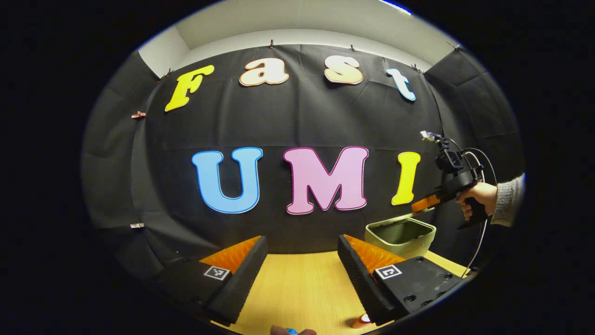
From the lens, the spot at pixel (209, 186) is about 0.540 m away.
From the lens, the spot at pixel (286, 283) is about 0.444 m away.
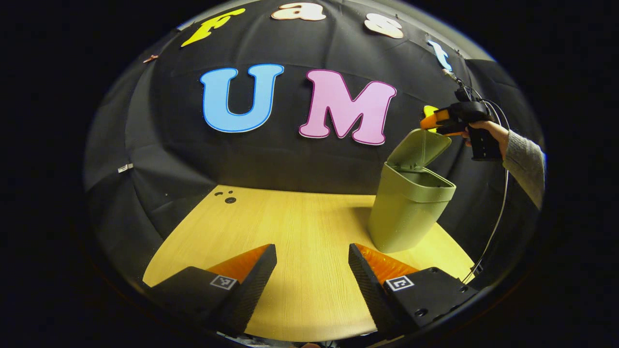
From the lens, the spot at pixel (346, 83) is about 0.434 m away.
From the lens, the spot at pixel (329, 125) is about 0.527 m away.
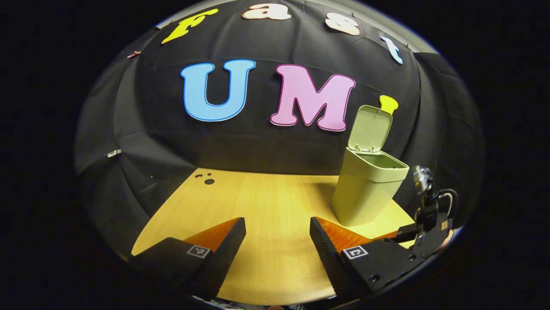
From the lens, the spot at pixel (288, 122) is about 0.545 m away.
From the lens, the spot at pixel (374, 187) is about 0.322 m away.
